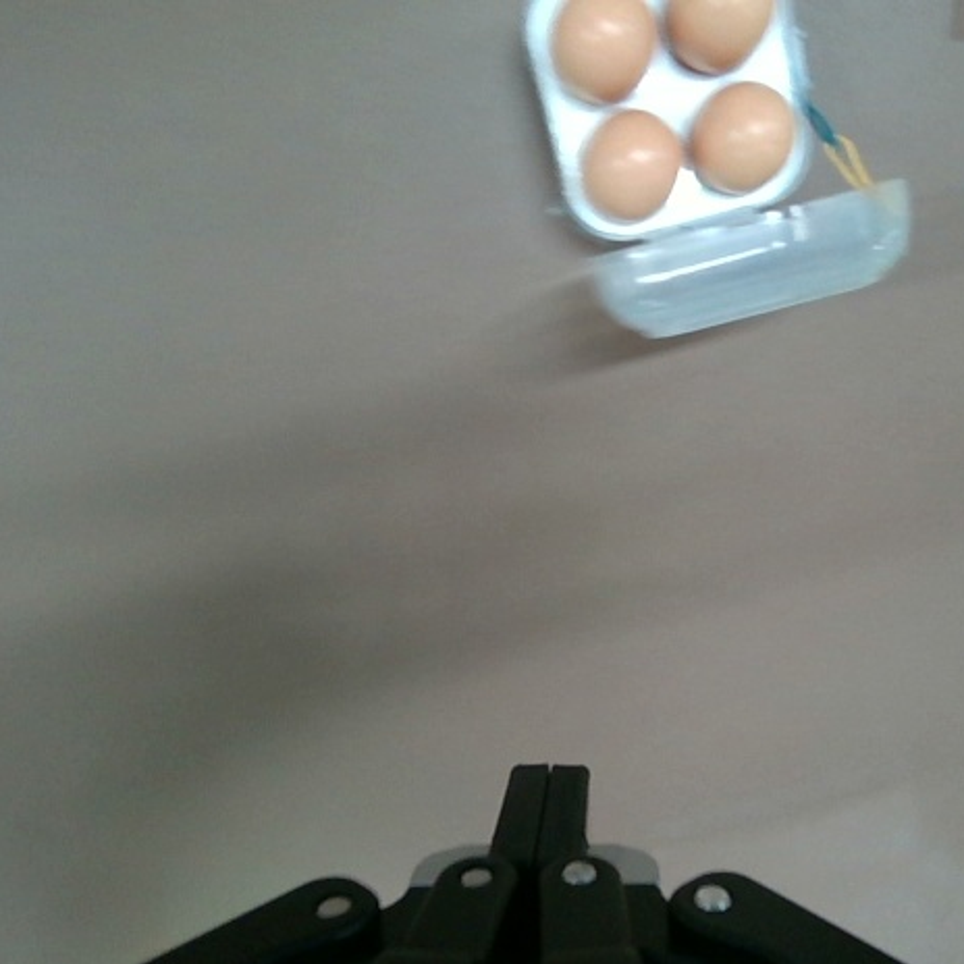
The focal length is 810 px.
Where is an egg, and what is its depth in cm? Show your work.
Location: (605, 40)
Edges: (551, 50), (653, 50)
Span in pixels = 653 - 551 = 102 px
True span ≈ 3.9 cm
Distance = focal length · true span / span in pixels = 810 · 3.9 / 102 = 31.0 cm
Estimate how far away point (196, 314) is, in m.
0.360
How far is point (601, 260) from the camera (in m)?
0.366
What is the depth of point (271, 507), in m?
0.394
